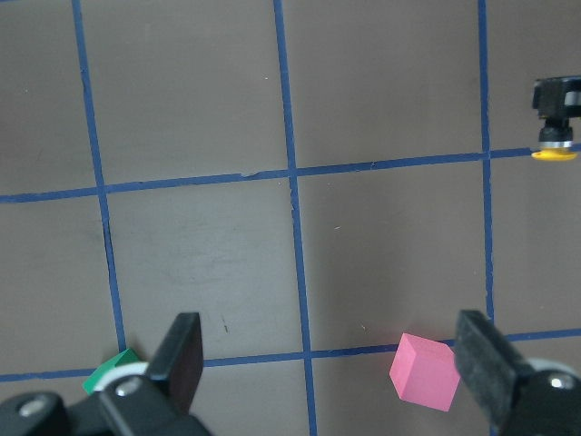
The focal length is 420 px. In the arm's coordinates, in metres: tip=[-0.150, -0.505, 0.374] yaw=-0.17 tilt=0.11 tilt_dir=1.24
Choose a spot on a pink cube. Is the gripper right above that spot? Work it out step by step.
Pink cube: at (424, 376)
Where the gripper would land: (309, 217)
Error right in the picture ~ 0.129 m
Error up in the picture ~ -0.177 m
Picture right, in the arm's axes = (cos(yaw), sin(yaw)) = (cos(-0.17), sin(-0.17)) = (0.986, -0.169)
Picture up, in the arm's axes = (-sin(yaw), cos(yaw)) = (0.169, 0.986)
Move = error right * picture right + error up * picture up = 0.129 * (0.986, -0.169) + (-0.177) * (0.169, 0.986) = (0.097, -0.196) m
Target = tip + move = (-0.150, -0.505) + (0.097, -0.196) = (-0.053, -0.701) m
Distance to move = sqrt(0.097**2 + (-0.196)**2) = 0.219 m
Lined up (within 0.02 m)? 0.219 >= 0.02, so no
